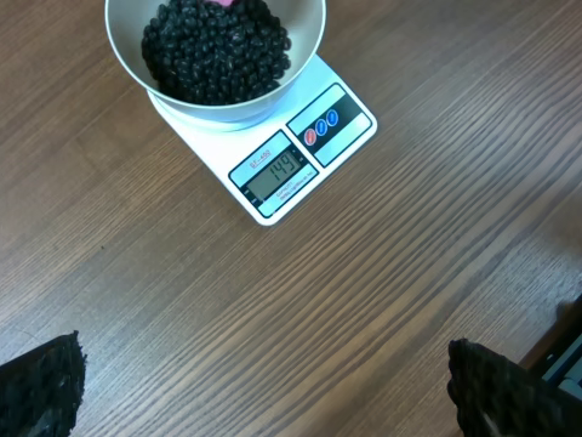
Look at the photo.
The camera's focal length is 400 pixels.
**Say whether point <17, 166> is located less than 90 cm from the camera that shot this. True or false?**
true

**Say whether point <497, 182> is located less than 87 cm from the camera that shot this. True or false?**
true

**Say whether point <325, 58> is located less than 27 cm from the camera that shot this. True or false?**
false

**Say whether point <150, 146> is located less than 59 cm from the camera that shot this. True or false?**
true

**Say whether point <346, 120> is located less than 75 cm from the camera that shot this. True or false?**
true

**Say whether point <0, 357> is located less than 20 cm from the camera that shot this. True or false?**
false

